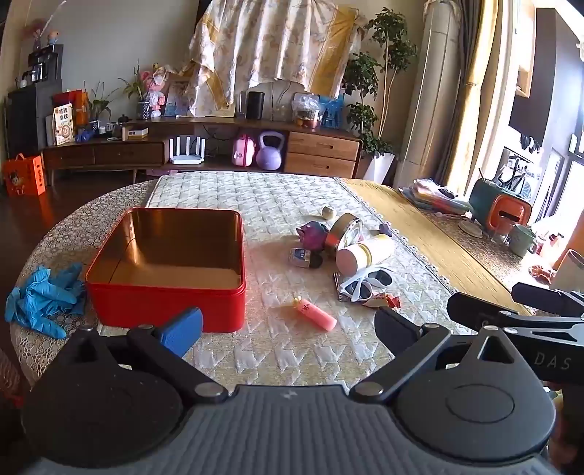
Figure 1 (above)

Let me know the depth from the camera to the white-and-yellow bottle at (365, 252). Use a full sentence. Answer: Looking through the camera, the white-and-yellow bottle at (365, 252) is about 40.4 cm away.
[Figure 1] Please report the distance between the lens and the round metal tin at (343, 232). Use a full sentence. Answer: The distance between the lens and the round metal tin at (343, 232) is 40.7 cm.
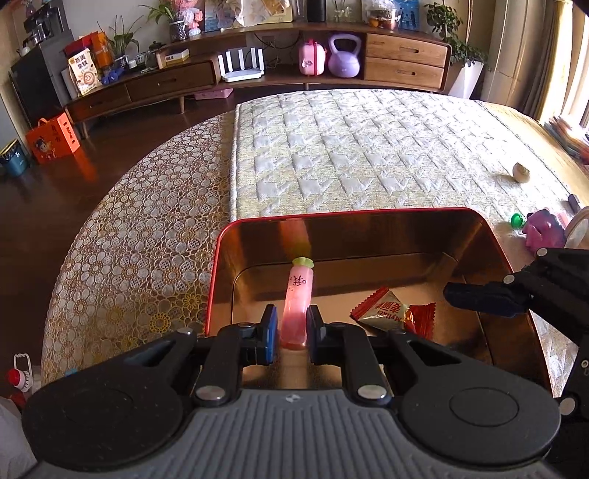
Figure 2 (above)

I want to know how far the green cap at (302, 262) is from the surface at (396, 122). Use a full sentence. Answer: Measured in 3D, the distance from the green cap at (302, 262) to the surface at (396, 122) is 30.7 cm.
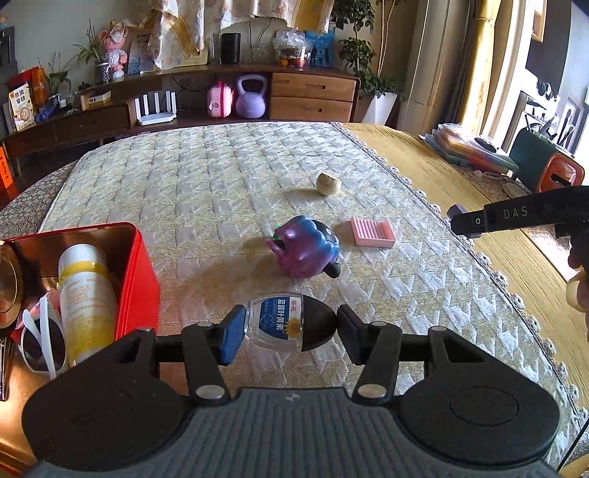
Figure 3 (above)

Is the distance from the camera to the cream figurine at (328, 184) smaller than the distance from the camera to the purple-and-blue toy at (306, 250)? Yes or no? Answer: No.
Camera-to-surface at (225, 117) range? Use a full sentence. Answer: Along the camera's viewing axis, the surface at (225, 117) is 147.0 cm out.
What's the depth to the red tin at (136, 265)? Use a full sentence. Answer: From where the picture was taken, the red tin at (136, 265) is about 15.7 cm away.
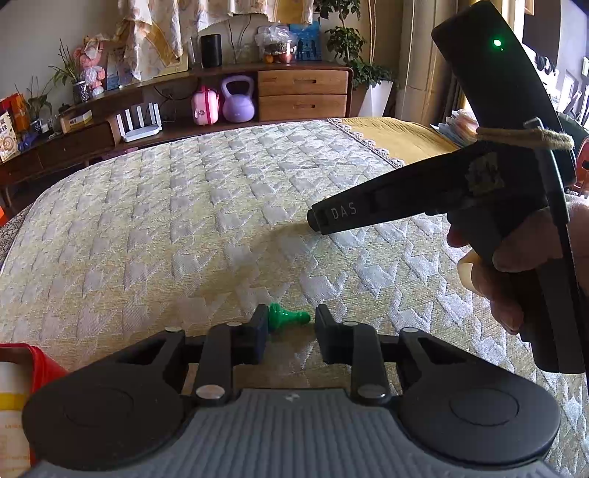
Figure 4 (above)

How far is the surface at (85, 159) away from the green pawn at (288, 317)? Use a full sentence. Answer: From the surface at (85, 159) to the green pawn at (288, 317) it is 171.9 cm.
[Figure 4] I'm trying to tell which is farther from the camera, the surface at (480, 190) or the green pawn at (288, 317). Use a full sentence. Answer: In terms of distance to the camera, between the surface at (480, 190) and the green pawn at (288, 317) the larger belongs to the green pawn at (288, 317).
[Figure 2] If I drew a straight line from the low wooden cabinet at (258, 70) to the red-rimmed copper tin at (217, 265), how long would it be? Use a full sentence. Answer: The Euclidean distance from the low wooden cabinet at (258, 70) to the red-rimmed copper tin at (217, 265) measures 165.3 cm.
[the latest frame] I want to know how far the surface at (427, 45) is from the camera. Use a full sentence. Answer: In camera coordinates, the surface at (427, 45) has a depth of 115.0 cm.
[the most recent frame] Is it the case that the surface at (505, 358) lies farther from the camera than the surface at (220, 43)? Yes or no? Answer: No.
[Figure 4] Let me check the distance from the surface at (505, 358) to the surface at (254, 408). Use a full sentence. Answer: A string stretched from the surface at (505, 358) to the surface at (254, 408) would measure 18.3 cm.
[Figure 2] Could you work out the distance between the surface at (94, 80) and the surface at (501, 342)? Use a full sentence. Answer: The estimated distance from the surface at (501, 342) to the surface at (94, 80) is 225.3 cm.
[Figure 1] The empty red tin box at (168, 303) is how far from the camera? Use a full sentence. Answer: By my estimate, the empty red tin box at (168, 303) is 25.5 cm from the camera.
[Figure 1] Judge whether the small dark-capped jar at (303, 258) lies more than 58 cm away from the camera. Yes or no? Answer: No.
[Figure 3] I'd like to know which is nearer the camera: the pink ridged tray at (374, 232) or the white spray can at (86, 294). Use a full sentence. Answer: Between the pink ridged tray at (374, 232) and the white spray can at (86, 294), the lens is nearest to the white spray can.
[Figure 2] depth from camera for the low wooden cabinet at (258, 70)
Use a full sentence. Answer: The camera sees the low wooden cabinet at (258, 70) at a depth of 140.6 cm.
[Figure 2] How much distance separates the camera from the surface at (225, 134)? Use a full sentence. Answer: Along the camera's viewing axis, the surface at (225, 134) is 36.3 cm out.
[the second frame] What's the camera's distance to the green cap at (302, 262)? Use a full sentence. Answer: Looking through the camera, the green cap at (302, 262) is about 17.9 cm away.
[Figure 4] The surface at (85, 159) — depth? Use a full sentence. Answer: The surface at (85, 159) has a depth from the camera of 124.1 cm.
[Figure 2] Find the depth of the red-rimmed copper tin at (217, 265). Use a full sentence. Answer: From where the picture was taken, the red-rimmed copper tin at (217, 265) is about 14.8 cm away.
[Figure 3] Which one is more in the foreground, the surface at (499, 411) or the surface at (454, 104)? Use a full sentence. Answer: Of the surface at (499, 411) and the surface at (454, 104), the lower depth value goes to the surface at (499, 411).
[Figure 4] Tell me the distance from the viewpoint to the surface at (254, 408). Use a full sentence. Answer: Along the camera's viewing axis, the surface at (254, 408) is 5.5 cm out.
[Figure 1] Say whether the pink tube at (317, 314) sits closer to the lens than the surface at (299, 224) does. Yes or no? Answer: Yes.
